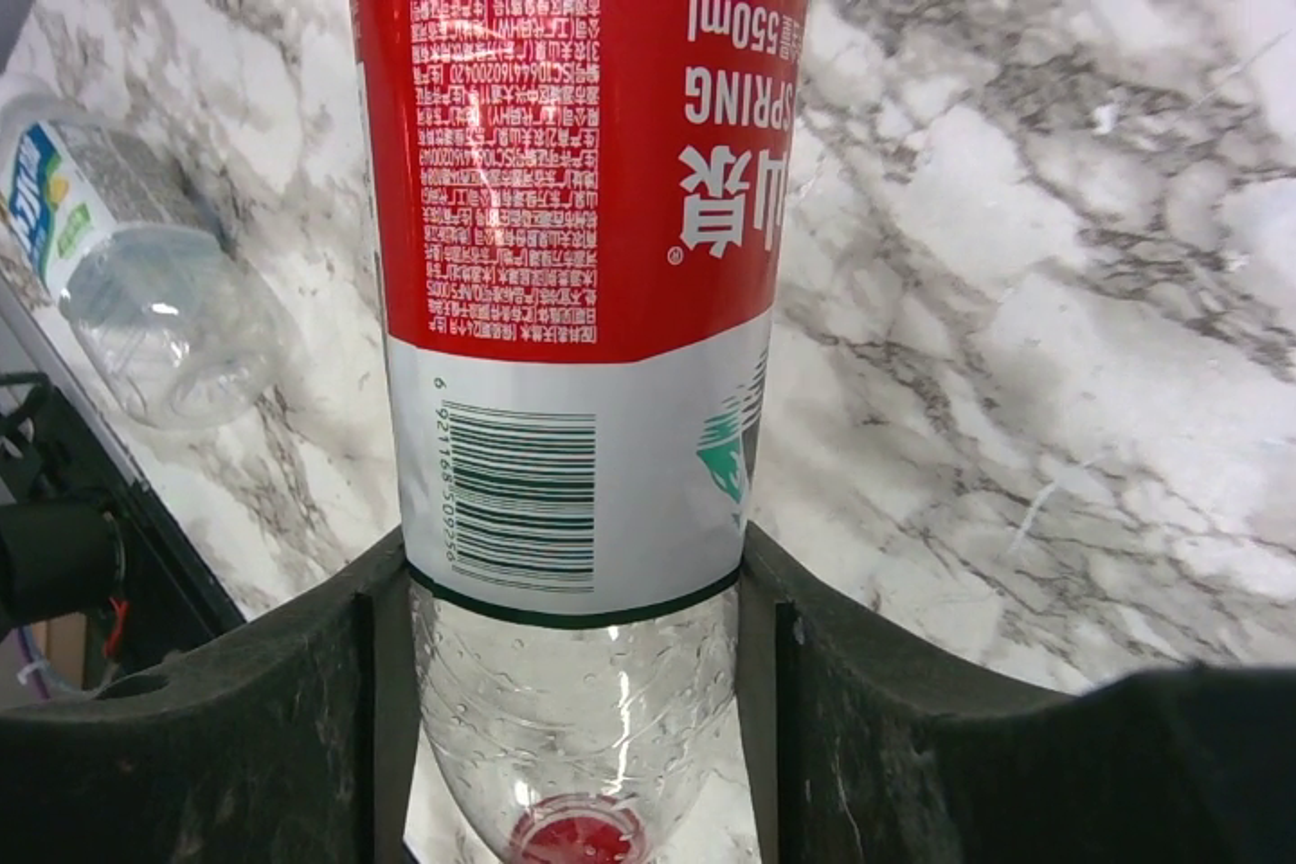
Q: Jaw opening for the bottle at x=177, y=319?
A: 0.073 metres
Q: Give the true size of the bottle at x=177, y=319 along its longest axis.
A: 0.205 metres
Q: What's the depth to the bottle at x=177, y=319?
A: 0.322 metres
